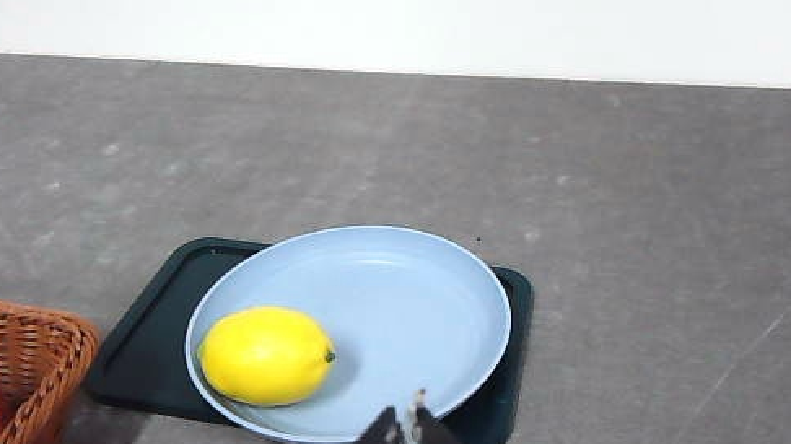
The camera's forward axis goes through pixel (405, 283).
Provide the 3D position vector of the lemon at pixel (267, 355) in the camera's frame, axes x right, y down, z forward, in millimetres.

(-75, 39, 398)

